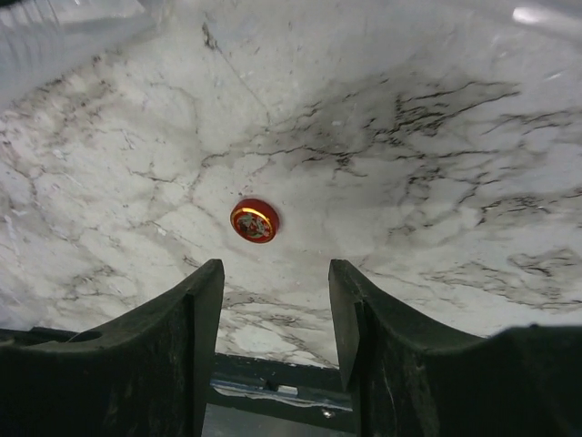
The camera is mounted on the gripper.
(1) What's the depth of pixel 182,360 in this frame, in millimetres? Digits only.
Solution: 89
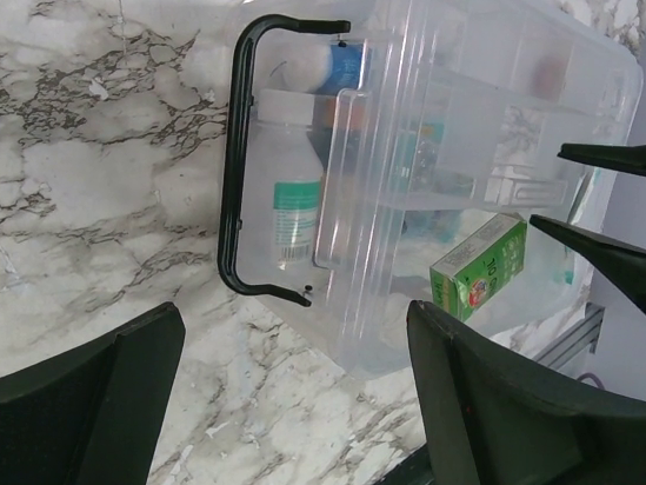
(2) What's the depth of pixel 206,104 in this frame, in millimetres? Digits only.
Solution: 243
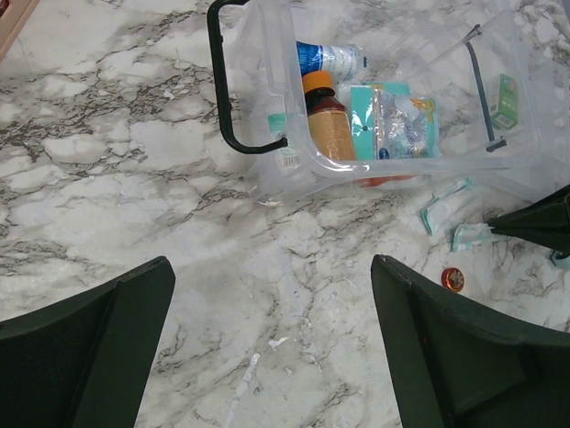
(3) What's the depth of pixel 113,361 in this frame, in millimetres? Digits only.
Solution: 97
